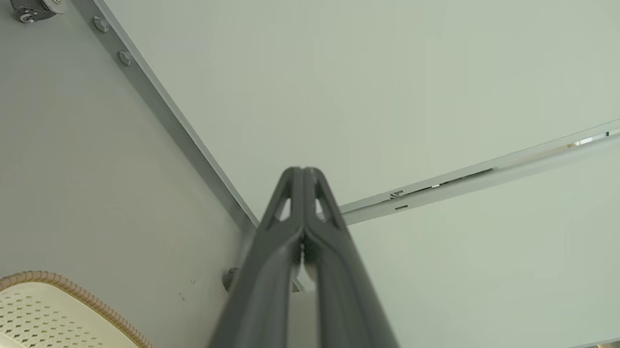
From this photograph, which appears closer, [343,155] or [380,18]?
[380,18]

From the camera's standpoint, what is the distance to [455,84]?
0.748 meters

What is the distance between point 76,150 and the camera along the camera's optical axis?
0.590 meters

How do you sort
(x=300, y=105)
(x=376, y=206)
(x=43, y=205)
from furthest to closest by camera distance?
1. (x=376, y=206)
2. (x=300, y=105)
3. (x=43, y=205)

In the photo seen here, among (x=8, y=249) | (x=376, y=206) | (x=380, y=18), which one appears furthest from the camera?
(x=376, y=206)

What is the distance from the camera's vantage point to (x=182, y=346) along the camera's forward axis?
68.9 cm

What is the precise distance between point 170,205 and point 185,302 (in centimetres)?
21.8

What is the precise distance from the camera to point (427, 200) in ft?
3.090

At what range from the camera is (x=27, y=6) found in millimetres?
521

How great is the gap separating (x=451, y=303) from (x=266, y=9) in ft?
3.584

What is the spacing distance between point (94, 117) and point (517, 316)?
4.671 feet

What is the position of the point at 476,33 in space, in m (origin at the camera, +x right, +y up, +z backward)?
(0.331, 0.281, -0.684)

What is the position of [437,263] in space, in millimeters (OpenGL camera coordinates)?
(390, -274, -1084)

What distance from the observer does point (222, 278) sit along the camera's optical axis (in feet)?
2.893

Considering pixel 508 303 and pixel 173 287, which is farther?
pixel 508 303

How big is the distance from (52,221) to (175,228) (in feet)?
0.926

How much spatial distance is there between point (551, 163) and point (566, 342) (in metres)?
0.889

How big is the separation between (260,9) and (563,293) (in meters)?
1.270

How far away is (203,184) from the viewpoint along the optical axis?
933 millimetres

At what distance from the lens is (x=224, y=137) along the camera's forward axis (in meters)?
0.838

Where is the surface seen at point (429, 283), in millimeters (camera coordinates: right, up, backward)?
(386, -354, -1141)

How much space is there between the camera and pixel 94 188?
0.604 m

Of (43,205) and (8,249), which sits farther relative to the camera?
(43,205)
